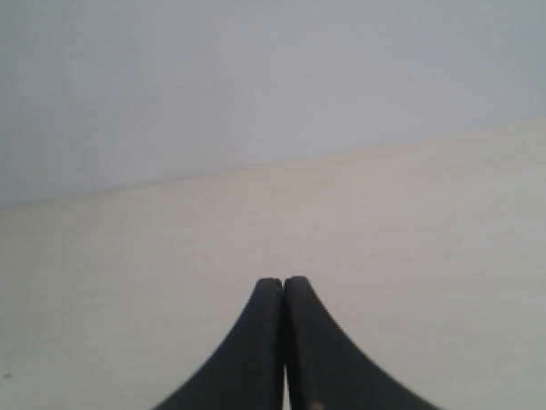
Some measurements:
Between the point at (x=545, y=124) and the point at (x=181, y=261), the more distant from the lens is the point at (x=545, y=124).
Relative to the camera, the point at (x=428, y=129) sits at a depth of 68.8 cm.
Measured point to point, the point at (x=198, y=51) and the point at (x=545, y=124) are 51.7 cm apart.
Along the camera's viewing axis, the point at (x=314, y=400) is 6.6 cm out.
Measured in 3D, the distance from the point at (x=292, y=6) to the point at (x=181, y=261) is 36.6 cm.
